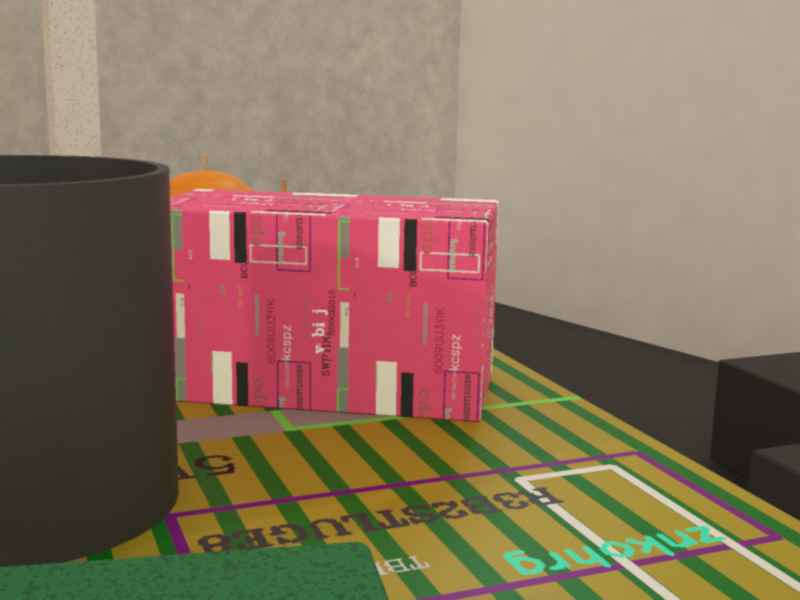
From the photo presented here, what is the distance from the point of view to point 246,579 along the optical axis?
205 millimetres

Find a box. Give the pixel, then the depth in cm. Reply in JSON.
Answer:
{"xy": [334, 302], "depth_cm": 37.4}

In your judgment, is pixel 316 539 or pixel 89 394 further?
pixel 316 539

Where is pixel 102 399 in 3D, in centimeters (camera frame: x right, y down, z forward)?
(-7.6, 2.5, 26.3)

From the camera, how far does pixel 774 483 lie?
1.77 meters

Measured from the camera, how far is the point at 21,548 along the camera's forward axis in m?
0.26

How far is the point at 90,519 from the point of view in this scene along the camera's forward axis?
26.7cm

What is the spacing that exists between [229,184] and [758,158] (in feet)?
9.71

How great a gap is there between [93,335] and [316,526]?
3.23 inches

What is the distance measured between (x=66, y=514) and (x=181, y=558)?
0.06 meters

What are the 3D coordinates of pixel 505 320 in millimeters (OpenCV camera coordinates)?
(410, 80, 4009)

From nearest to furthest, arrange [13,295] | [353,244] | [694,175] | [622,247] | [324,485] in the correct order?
[13,295] → [324,485] → [353,244] → [694,175] → [622,247]

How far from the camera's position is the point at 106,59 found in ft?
11.14

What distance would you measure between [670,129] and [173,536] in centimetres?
345.5

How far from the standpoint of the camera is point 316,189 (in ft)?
13.12

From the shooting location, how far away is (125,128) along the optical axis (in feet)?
11.41

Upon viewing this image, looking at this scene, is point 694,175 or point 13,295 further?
point 694,175

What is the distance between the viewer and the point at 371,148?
13.538 feet
